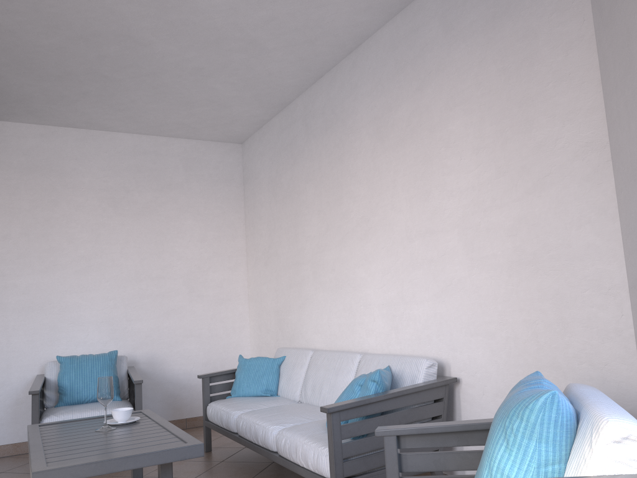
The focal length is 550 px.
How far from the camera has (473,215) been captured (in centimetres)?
293

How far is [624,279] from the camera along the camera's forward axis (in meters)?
2.19

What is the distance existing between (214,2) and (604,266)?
256 centimetres

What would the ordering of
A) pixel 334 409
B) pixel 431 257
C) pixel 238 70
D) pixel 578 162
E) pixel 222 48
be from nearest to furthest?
pixel 578 162
pixel 334 409
pixel 431 257
pixel 222 48
pixel 238 70

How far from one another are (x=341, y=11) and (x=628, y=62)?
2.00 meters

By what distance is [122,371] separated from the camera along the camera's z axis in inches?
190

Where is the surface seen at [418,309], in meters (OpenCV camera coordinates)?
(0.60, 0.42, 3.32)

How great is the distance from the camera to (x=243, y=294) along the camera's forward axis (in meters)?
5.78

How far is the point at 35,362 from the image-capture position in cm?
479

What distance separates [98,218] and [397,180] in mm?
3088

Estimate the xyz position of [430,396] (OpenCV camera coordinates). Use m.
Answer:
(0.59, 0.83, 2.89)

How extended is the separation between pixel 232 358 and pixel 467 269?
3.32 meters

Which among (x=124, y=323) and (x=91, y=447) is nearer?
(x=91, y=447)

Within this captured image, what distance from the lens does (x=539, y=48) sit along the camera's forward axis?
2564 millimetres

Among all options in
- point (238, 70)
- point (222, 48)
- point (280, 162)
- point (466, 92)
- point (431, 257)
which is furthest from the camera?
point (280, 162)

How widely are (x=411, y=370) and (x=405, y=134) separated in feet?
4.74

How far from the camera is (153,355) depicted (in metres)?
5.27

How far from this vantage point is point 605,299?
226 centimetres

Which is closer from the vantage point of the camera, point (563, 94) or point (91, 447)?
point (563, 94)

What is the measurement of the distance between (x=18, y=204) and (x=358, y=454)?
12.8ft

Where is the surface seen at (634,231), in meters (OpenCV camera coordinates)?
(1.15, -0.03, 2.01)

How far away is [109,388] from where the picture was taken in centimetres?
306

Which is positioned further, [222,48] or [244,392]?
[244,392]
